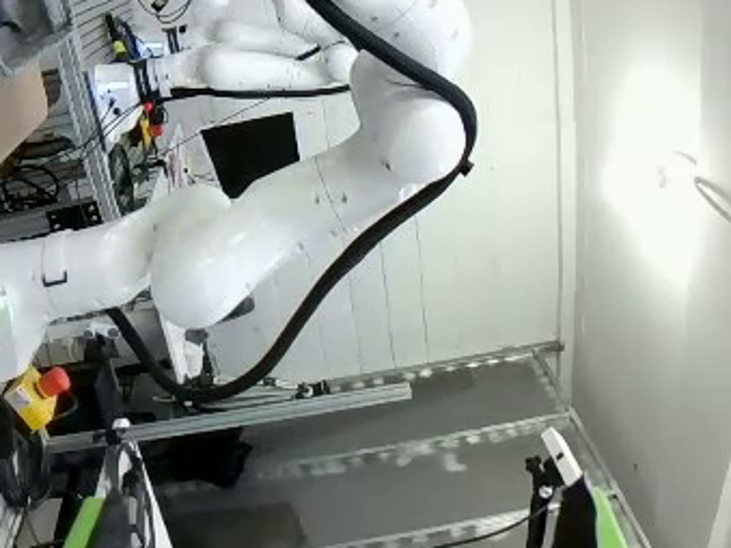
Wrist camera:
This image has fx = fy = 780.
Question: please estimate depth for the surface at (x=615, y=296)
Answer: Roughly 3.58 metres.

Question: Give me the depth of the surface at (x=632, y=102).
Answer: 3.14 metres, roughly.

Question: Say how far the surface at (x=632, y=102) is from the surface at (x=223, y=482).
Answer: About 2.56 metres, straight-line.

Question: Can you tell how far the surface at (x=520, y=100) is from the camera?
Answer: 3.82 metres or so.

